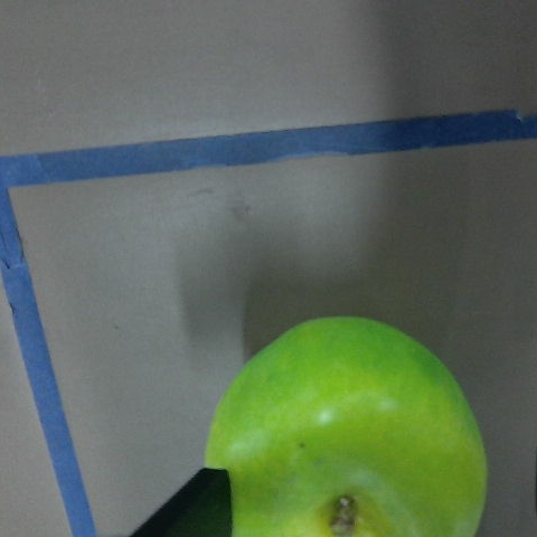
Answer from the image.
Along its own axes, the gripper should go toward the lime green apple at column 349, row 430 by 0.9 centimetres left and 2.0 centimetres up.
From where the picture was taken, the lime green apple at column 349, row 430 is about 13.2 centimetres away.
